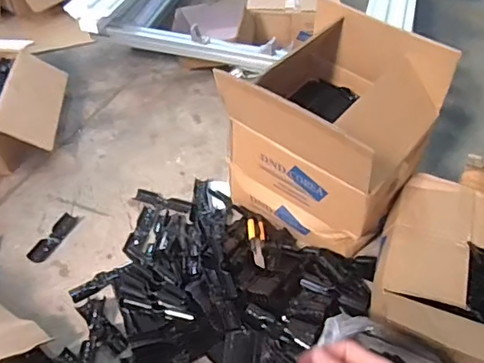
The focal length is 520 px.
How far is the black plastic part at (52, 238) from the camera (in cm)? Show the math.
Opposite edges: (74, 216), (31, 262)
Actual span ≈ 12.9 cm
Span in pixels = √((74 - 31)² + (262 - 216)²) = 63 px
Distance = focal length · actual span / span in pixels = 520 · 12.9 / 63 = 106.5 cm
